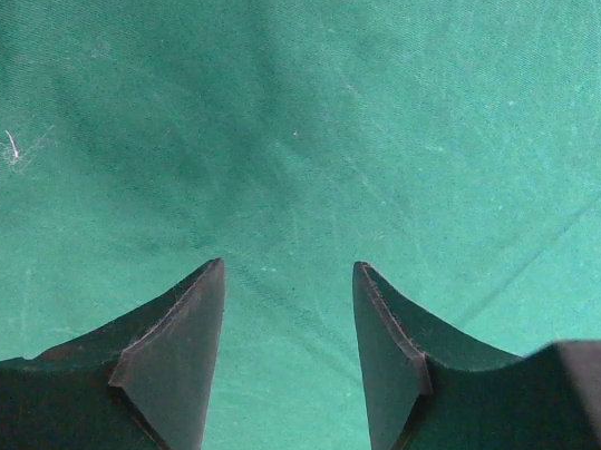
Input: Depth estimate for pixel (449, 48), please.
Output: 164 mm
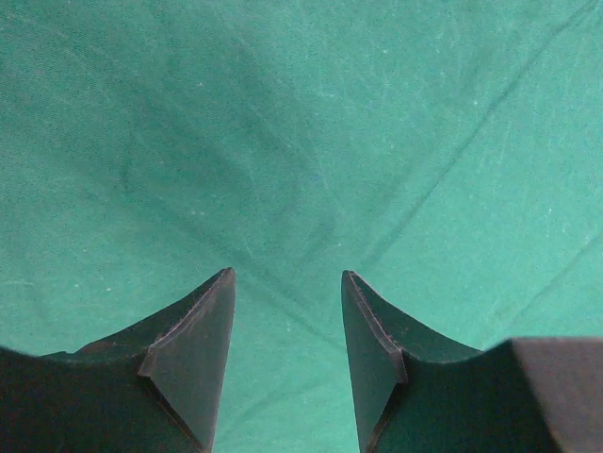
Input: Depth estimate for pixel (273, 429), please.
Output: 260 mm
